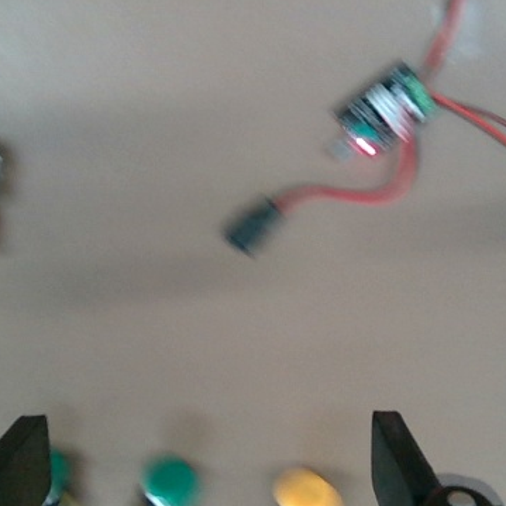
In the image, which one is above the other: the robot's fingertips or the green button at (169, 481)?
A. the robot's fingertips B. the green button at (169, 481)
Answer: A
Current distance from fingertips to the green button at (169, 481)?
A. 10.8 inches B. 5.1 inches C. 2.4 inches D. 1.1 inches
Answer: A
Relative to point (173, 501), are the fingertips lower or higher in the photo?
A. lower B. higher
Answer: B
